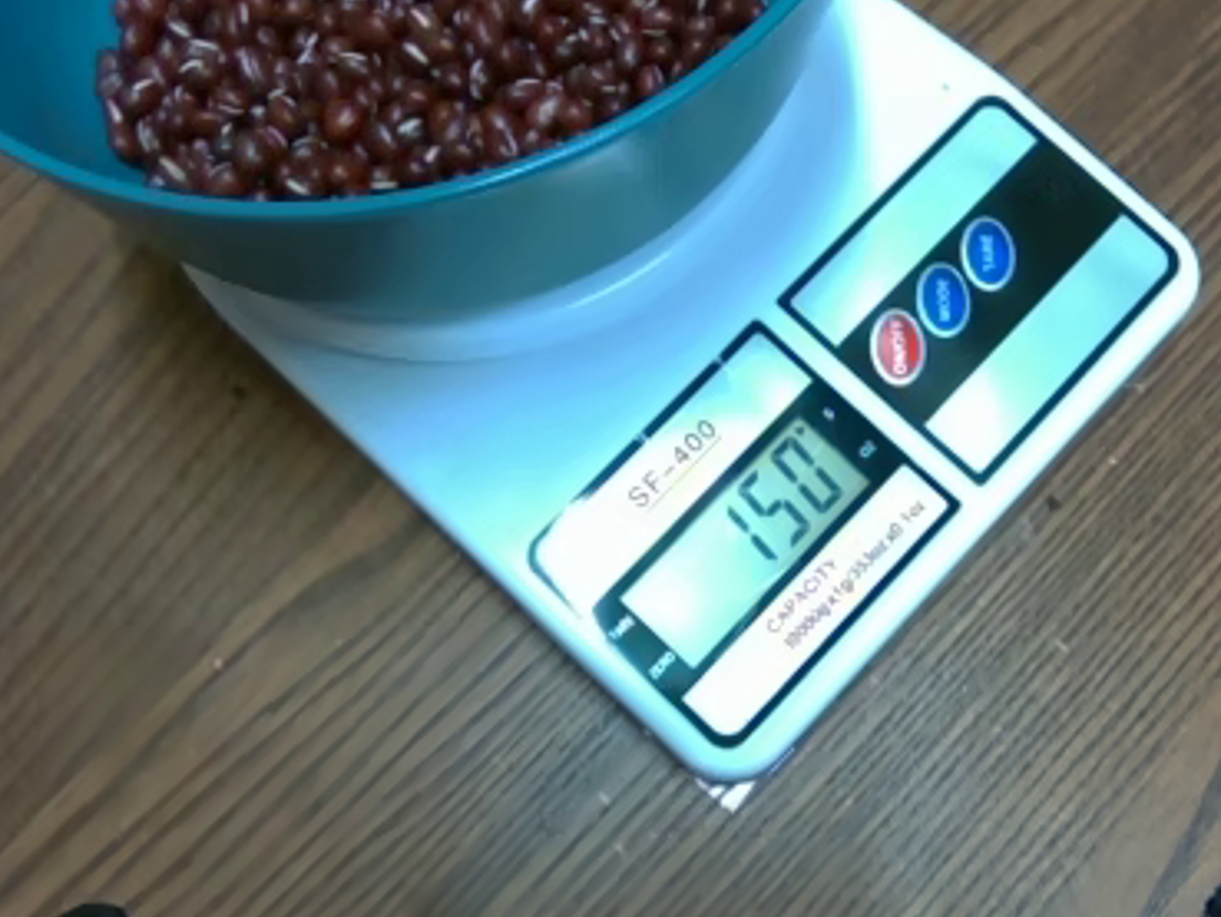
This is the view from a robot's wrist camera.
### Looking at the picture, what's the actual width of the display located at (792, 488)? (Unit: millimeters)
approx. 21 mm

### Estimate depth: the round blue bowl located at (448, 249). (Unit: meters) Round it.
approx. 0.16 m

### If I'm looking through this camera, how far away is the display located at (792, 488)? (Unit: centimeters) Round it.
approx. 21 cm

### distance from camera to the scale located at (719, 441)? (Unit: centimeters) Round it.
approx. 21 cm

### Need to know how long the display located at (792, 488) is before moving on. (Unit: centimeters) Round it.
approx. 5 cm

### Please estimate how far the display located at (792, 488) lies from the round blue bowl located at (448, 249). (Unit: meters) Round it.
approx. 0.09 m

